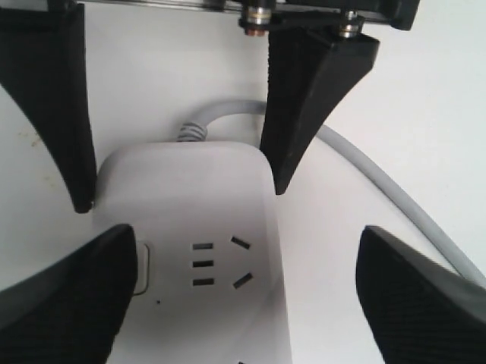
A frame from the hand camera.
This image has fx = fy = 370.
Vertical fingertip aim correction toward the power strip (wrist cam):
Up.
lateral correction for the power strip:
Left by 0.019 m.
